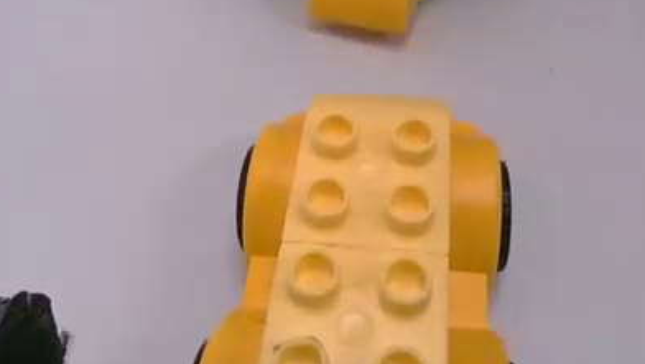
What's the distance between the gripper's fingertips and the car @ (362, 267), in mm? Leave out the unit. 24
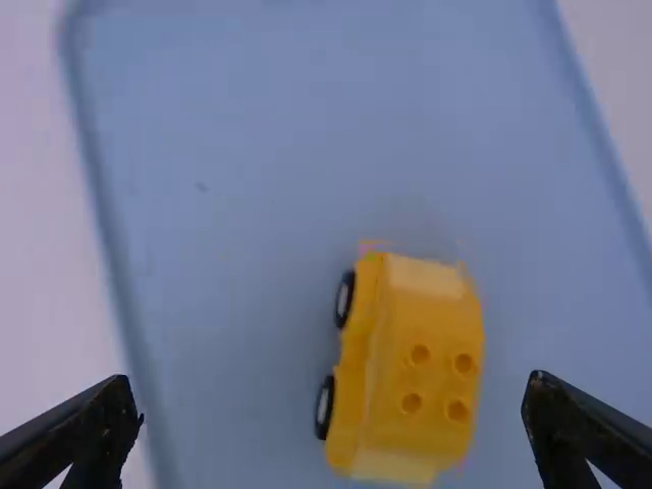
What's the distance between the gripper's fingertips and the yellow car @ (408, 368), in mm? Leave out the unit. 41
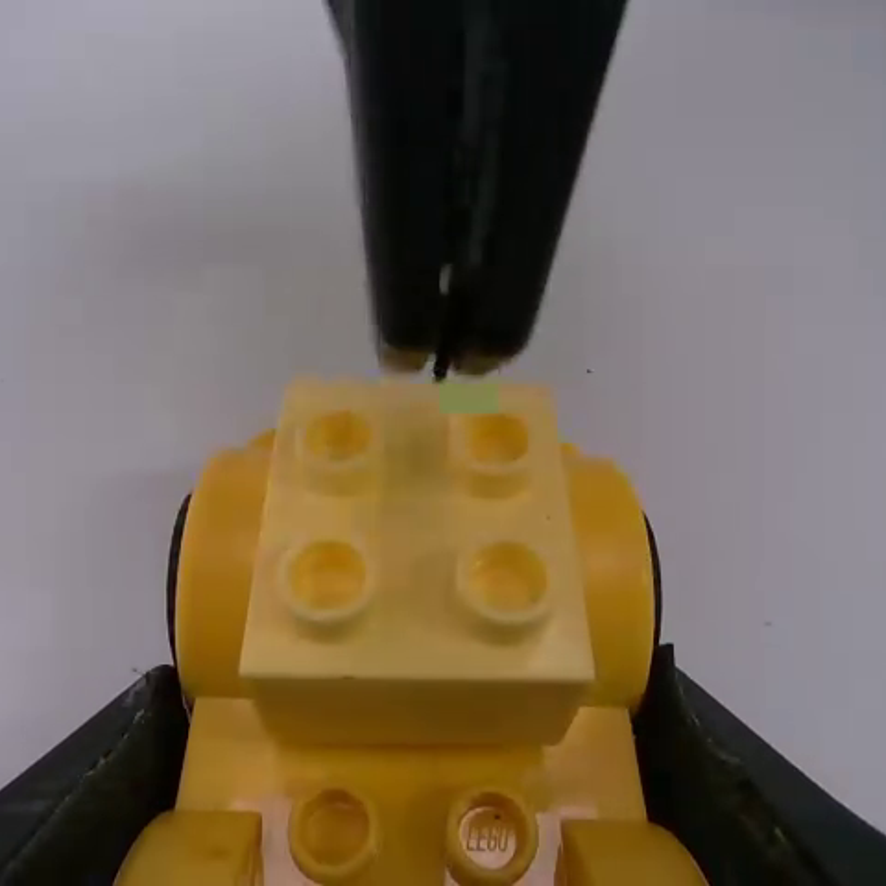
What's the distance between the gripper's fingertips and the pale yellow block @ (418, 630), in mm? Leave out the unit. 34
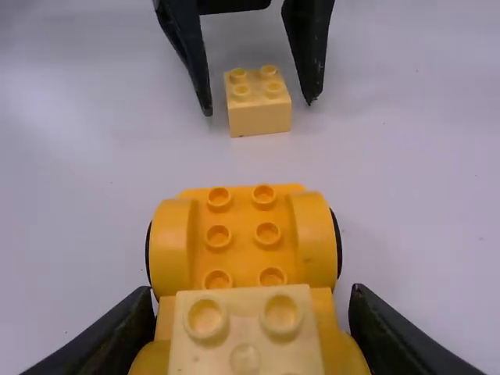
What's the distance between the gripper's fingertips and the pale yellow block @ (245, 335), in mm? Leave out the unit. 28
